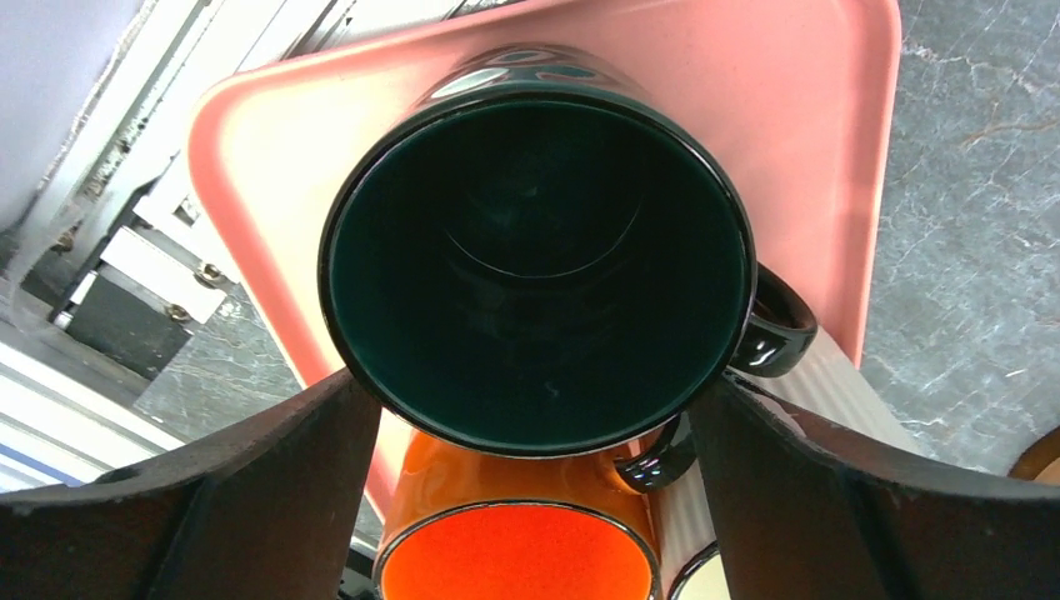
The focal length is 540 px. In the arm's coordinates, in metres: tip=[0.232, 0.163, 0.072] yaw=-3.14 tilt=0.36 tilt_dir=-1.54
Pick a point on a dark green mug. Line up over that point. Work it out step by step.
Dark green mug: at (538, 249)
Spot straight below the gripper: (531, 368)
Error right in the picture ≈ 0.002 m
Error up in the picture ≈ 0.013 m
Picture right, in the arm's axes = (cos(yaw), sin(yaw)) = (cos(-3.14), sin(-3.14)) = (-1.000, -0.002)
Picture up, in the arm's axes = (-sin(yaw), cos(yaw)) = (0.002, -1.000)
Move = error right * picture right + error up * picture up = 0.002 * (-1.000, -0.002) + 0.013 * (0.002, -1.000) = (-0.002, -0.013) m
New position = tip + move = (0.232, 0.163) + (-0.002, -0.013) = (0.230, 0.150) m
Length of the move = sqrt((-0.002)^2 + (-0.013)^2) = 0.013 m
Lined up to begin with (within 0.02 m)? 0.013 < 0.02, so yes
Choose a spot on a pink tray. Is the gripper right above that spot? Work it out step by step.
Pink tray: at (800, 100)
Spot straight below the gripper: (531, 368)
Error right in the picture ≈ 0.085 m
Error up in the picture ≈ 0.061 m
Picture right, in the arm's axes = (cos(yaw), sin(yaw)) = (cos(-3.14), sin(-3.14)) = (-1.000, -0.002)
Picture up, in the arm's axes = (-sin(yaw), cos(yaw)) = (0.002, -1.000)
Move = error right * picture right + error up * picture up = 0.085 * (-1.000, -0.002) + 0.061 * (0.002, -1.000) = (-0.085, -0.061) m
New position = tip + move = (0.232, 0.163) + (-0.085, -0.061) = (0.147, 0.102) m
Length of the move = sqrt((-0.085)^2 + (-0.061)^2) = 0.105 m
Lined up (within 0.02 m)? 0.105 >= 0.02, so no
